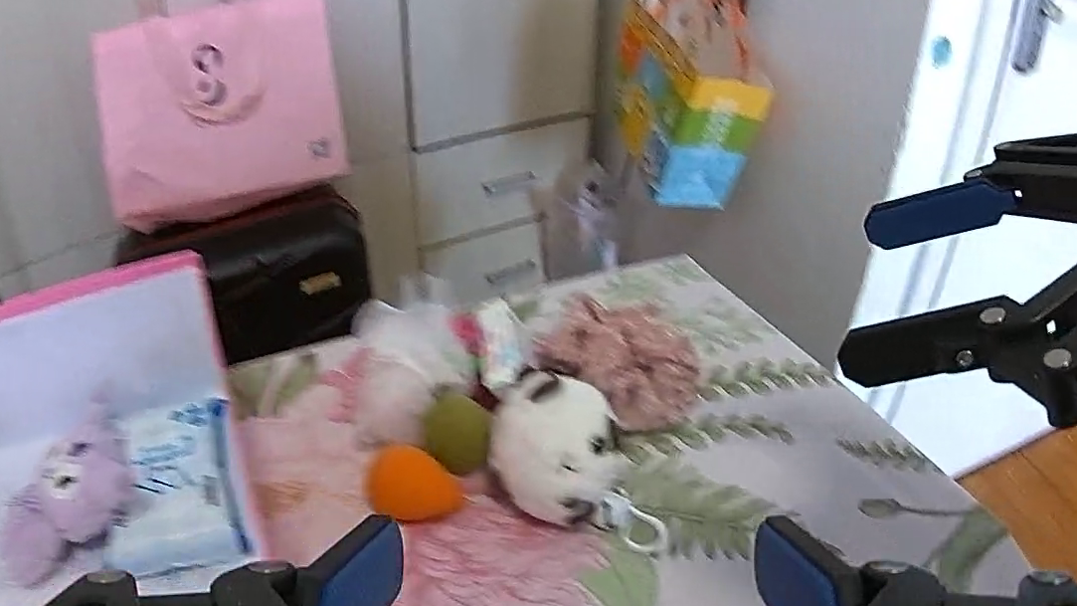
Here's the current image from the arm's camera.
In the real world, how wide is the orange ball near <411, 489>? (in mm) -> 50 mm
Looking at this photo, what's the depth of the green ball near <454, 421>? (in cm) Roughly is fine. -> 42 cm
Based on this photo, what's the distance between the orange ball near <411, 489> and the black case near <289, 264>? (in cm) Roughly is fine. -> 61 cm
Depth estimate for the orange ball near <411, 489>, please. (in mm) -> 385 mm
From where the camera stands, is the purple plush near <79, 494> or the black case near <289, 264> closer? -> the purple plush
